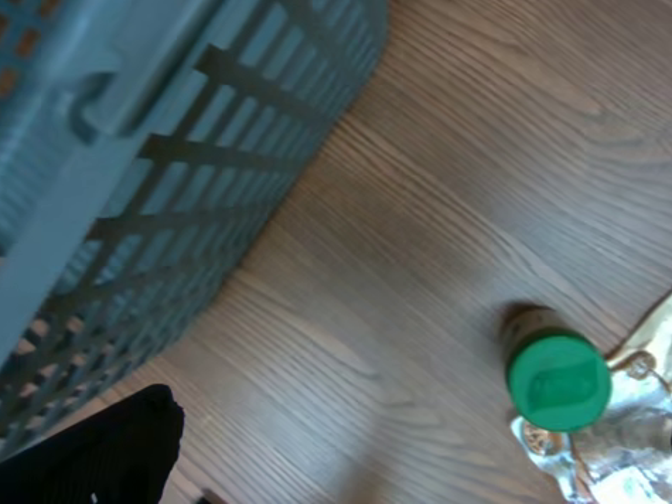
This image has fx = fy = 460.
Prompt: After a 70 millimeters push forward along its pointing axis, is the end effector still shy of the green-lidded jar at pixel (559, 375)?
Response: Yes

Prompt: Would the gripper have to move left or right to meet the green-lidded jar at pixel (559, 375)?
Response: Right

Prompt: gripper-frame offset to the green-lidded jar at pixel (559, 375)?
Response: Right 102 millimeters, down 135 millimeters, forward 165 millimeters

